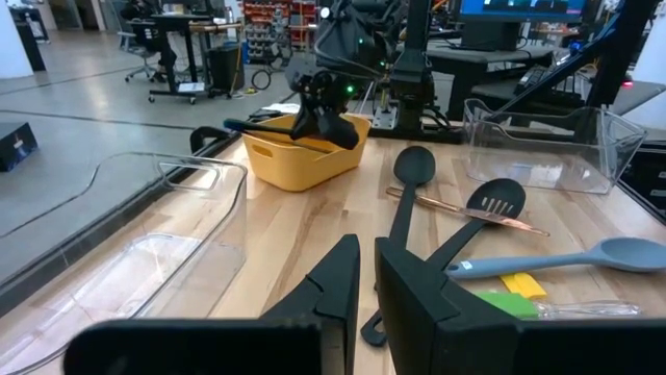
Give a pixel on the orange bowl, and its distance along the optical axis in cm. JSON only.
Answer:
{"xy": [304, 151], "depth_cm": 51.2}

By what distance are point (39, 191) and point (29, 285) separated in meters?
2.280

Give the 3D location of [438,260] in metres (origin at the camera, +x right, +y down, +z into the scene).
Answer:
(0.117, 0.081, 0.383)

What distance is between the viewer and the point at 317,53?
1.430 ft

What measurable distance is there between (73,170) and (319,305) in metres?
2.865

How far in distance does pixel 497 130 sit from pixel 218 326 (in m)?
0.615

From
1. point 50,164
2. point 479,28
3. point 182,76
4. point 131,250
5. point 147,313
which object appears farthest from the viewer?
point 182,76

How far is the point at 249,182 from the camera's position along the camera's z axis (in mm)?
565

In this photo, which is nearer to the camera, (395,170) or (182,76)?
(395,170)

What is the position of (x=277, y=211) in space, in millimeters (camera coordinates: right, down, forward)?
(-85, 32, 487)

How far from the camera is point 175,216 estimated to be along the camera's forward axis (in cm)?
45.9

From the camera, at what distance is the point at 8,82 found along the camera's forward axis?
13.064ft

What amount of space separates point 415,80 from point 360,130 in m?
0.164

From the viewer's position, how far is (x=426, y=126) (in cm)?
79.8

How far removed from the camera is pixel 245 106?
3.463 metres

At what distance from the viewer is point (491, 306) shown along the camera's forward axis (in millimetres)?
61

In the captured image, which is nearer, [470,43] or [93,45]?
[470,43]

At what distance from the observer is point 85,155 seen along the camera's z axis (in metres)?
2.473
